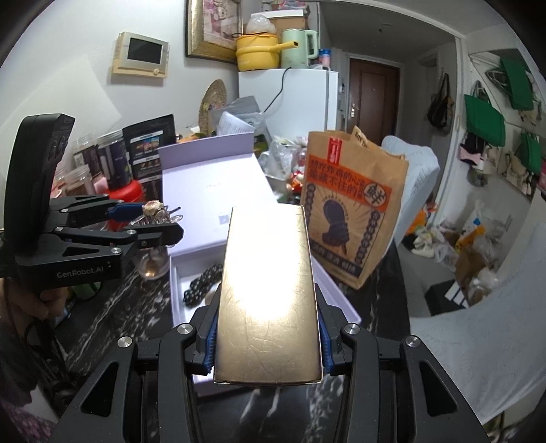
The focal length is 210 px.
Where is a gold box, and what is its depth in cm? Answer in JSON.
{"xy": [268, 342], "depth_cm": 7.9}
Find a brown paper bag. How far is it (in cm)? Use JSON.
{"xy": [353, 185], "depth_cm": 27.1}
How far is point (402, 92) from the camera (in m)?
2.389
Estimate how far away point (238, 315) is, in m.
0.086
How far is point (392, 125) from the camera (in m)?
2.895
